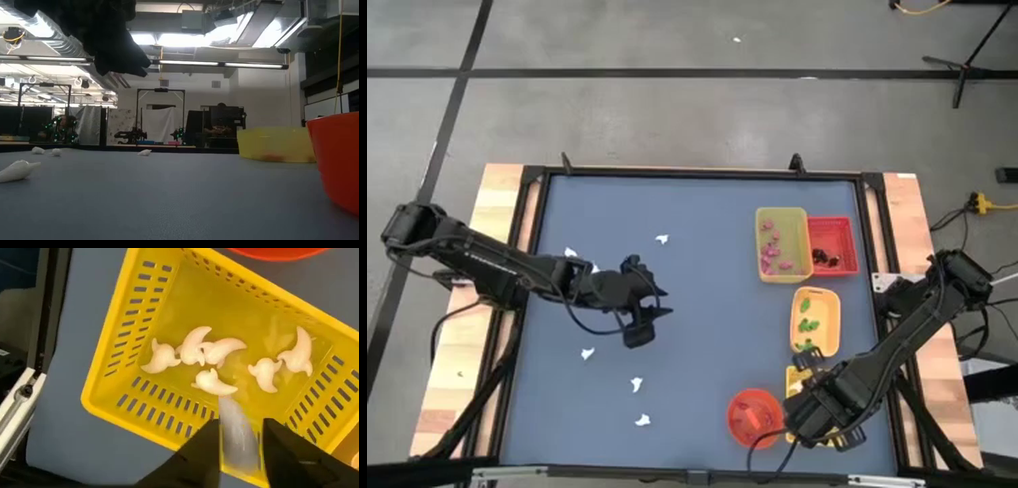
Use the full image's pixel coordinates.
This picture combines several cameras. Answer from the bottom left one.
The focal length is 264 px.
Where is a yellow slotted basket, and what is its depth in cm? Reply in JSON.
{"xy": [134, 332], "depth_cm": 16.7}
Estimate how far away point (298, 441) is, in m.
0.080
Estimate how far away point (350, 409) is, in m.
0.156
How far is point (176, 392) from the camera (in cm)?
20.8
